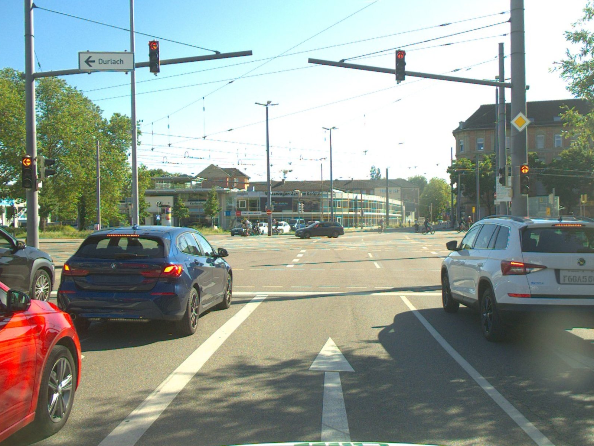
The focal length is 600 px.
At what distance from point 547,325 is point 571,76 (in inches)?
188

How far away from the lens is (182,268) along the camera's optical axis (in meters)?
8.00

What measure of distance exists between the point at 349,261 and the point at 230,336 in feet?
55.5

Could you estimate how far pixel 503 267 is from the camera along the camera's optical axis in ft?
25.5

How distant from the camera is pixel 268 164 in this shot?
6525cm

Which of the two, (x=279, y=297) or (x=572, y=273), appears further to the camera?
(x=279, y=297)

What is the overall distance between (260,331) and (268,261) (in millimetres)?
15883

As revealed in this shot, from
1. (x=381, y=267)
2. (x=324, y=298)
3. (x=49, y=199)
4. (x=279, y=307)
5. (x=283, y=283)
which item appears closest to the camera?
(x=279, y=307)

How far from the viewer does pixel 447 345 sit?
7783 millimetres

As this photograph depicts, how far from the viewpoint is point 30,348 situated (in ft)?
12.8

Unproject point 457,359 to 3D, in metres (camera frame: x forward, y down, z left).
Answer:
(6.91, 1.51, -1.86)

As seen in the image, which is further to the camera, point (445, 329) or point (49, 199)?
point (49, 199)

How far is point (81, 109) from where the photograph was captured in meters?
80.2

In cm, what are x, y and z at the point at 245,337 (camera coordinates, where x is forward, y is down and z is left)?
(826, 149, 70)

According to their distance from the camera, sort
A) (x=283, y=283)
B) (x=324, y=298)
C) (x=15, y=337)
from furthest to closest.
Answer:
(x=283, y=283) → (x=324, y=298) → (x=15, y=337)

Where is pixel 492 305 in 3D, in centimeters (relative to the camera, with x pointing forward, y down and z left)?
(775, 102, -254)

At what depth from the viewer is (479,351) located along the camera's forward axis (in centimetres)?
741

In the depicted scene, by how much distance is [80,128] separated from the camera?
75275 millimetres

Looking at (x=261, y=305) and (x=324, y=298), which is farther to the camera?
(x=324, y=298)

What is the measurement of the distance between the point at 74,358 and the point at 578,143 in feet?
32.8

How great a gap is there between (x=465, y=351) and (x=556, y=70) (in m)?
5.60

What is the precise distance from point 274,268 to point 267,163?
146ft

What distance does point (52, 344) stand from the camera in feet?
13.7
